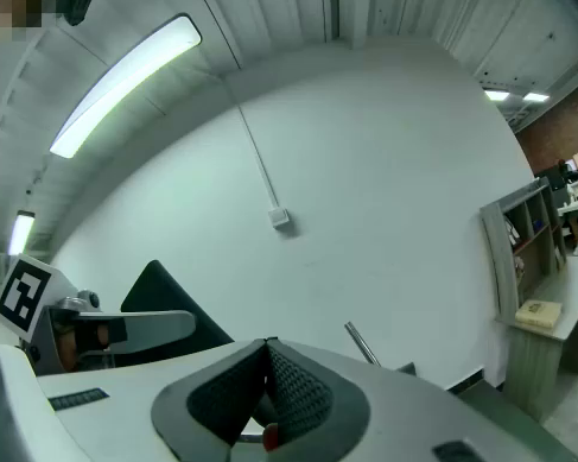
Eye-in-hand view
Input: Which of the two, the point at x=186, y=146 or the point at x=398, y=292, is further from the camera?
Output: point at x=186, y=146
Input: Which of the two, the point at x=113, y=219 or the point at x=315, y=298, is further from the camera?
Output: point at x=113, y=219
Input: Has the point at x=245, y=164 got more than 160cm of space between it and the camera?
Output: No.
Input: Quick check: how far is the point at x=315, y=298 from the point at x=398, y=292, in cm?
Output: 41.7
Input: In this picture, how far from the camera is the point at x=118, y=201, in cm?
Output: 113.0
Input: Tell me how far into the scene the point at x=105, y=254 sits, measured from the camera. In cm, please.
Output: 107.8
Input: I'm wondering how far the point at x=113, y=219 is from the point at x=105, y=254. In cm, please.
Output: 32.7
